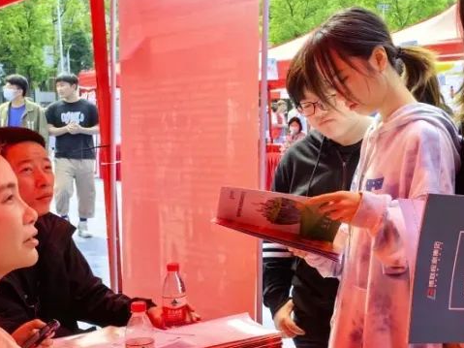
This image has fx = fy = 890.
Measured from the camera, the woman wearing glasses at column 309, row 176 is 2.34 meters away.
